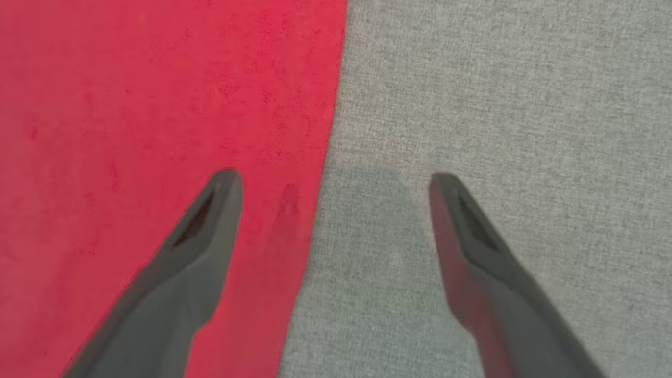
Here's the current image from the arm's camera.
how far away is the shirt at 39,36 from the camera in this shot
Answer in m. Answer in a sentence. The estimated depth of the shirt at 39,36 from the camera is 0.226 m.
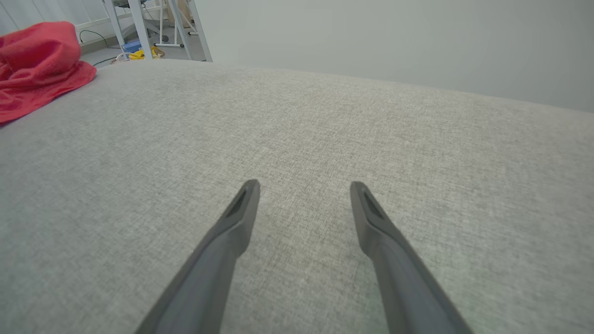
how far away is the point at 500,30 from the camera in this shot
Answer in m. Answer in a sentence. The estimated depth of the point at 500,30 from the camera is 0.338 m.
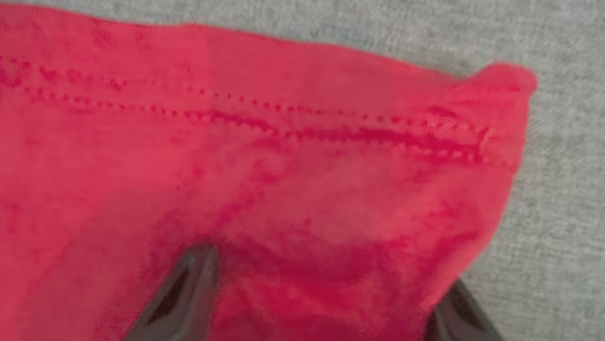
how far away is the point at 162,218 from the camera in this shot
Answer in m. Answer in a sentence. The estimated depth of the point at 162,218 from the camera is 0.096 m.
